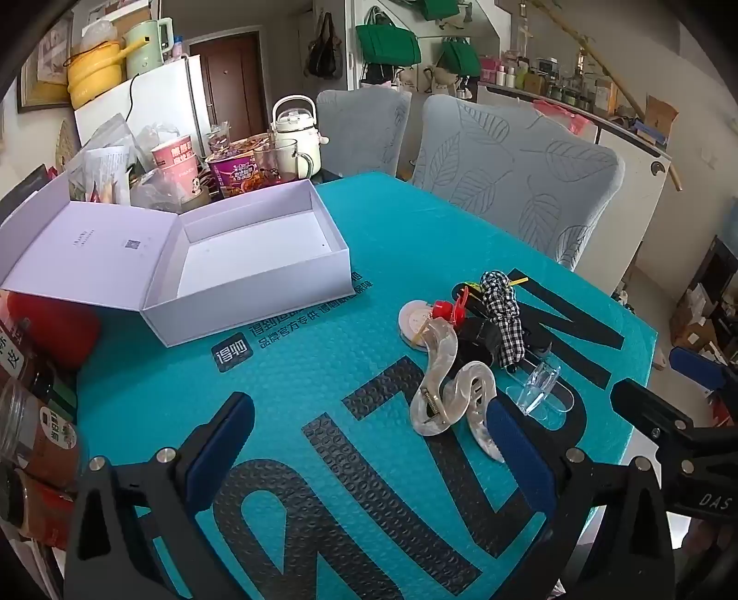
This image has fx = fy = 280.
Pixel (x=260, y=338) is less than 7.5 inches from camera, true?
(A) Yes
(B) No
(B)
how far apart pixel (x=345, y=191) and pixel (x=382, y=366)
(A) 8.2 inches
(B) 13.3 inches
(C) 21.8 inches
(B)
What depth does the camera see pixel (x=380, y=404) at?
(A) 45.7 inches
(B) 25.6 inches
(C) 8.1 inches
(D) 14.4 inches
(C)
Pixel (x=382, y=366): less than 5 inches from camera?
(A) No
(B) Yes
(A)
